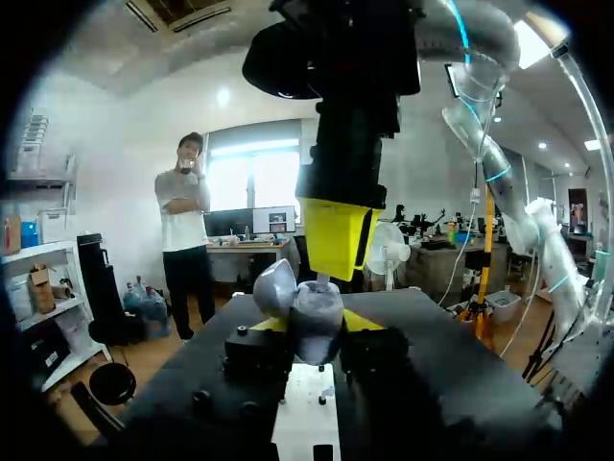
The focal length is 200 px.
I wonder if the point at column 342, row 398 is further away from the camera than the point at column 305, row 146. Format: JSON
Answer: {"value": false}
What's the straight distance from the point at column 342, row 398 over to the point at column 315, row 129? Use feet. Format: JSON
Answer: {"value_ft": 10.1}
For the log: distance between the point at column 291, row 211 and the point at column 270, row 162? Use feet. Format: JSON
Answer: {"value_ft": 3.2}
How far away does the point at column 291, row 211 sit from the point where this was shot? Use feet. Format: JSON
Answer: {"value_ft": 8.5}
